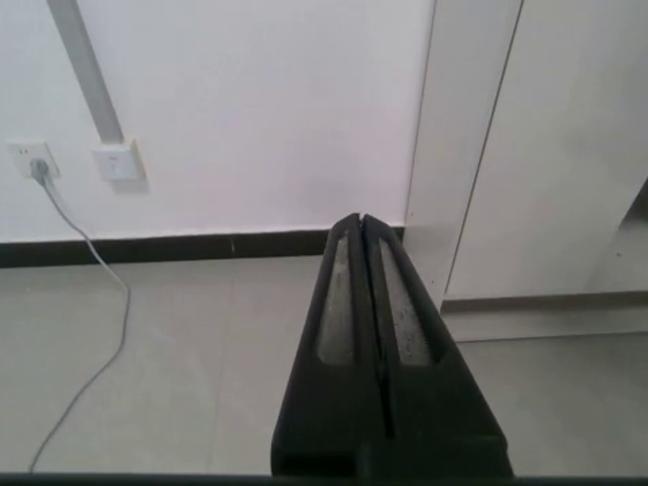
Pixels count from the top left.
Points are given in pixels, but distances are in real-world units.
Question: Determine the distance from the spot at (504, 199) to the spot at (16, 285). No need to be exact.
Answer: About 1034mm.

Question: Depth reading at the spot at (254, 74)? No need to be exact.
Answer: About 790mm.

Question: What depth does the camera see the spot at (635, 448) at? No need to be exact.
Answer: About 751mm.

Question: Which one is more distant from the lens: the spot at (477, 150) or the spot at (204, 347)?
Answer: The spot at (204, 347).

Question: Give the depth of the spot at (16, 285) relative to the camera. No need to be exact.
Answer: About 994mm.

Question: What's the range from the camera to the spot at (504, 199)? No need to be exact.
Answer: About 640mm.

